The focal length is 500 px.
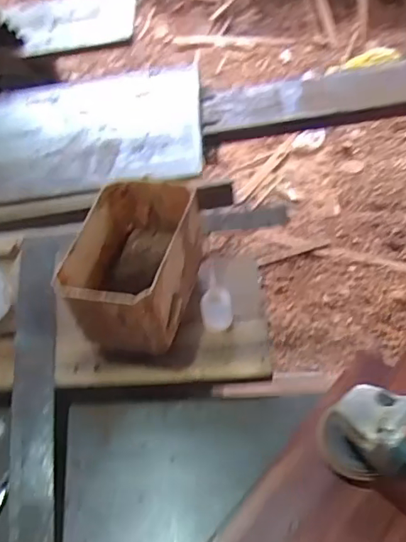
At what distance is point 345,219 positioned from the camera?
7.166ft

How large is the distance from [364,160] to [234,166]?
592 millimetres

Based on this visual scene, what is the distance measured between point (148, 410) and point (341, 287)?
1464 mm

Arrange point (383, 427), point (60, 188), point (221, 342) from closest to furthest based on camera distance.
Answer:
point (383, 427) → point (221, 342) → point (60, 188)

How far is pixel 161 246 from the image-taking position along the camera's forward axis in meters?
0.705

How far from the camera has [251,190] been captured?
235.9cm

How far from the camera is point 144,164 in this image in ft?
4.140

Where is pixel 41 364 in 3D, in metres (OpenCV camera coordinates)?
(-0.207, 0.121, 0.632)

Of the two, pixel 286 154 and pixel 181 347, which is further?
pixel 286 154

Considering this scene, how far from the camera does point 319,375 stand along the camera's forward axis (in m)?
1.472

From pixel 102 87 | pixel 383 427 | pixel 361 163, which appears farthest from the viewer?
pixel 361 163

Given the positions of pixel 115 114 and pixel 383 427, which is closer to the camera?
pixel 383 427

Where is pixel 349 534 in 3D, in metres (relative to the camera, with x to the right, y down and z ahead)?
(0.151, 0.271, 0.484)

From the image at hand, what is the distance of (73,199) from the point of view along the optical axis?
1144 millimetres

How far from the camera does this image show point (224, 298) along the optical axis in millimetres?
614

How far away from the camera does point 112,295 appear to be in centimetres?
52.9

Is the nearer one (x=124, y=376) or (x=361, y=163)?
(x=124, y=376)

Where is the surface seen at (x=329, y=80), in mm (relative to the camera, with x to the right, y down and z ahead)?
(319, -470, 1375)

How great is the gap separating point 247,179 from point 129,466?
1.969 meters

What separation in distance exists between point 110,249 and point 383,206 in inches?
69.55

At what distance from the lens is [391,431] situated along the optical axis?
17.02 inches

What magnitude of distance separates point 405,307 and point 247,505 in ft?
4.889

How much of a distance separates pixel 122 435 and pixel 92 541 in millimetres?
126
